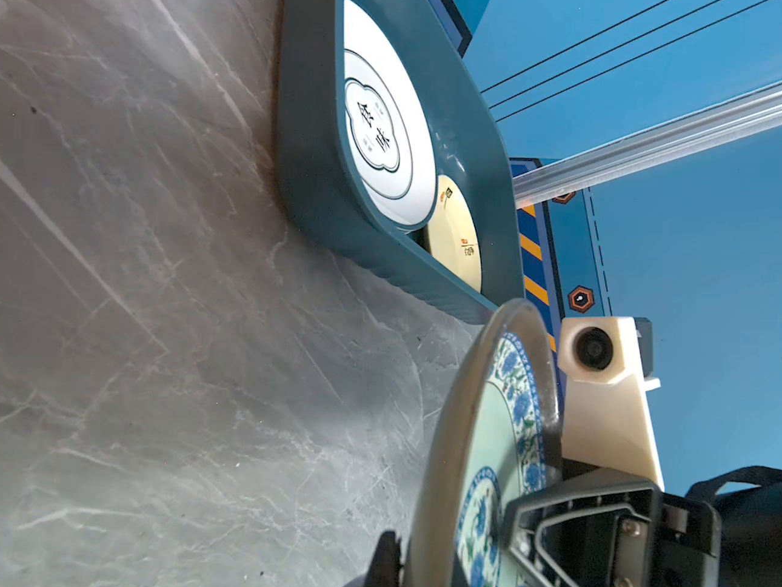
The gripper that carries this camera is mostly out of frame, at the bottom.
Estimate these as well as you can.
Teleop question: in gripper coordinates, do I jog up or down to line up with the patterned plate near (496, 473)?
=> Down.
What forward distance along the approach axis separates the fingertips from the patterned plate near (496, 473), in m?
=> 0.050 meters.
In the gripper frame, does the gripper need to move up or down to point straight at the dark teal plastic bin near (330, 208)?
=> Up.
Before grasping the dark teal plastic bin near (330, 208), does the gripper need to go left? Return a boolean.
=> True
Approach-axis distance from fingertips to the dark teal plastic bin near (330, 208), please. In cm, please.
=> 18.5 centimeters.
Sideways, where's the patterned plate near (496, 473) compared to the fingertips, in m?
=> 0.032 meters right.
